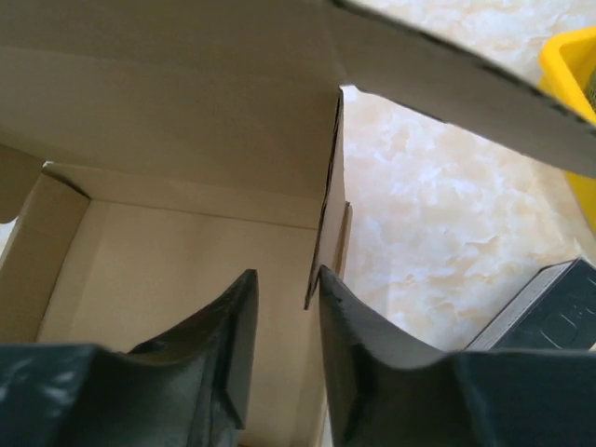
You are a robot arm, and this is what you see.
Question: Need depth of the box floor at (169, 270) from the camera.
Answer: Somewhere near 326 mm.

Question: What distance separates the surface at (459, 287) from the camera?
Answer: I'd estimate 297 mm.

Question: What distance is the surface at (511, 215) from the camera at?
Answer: 311 mm from the camera.

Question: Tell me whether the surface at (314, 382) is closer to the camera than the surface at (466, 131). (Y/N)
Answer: Y

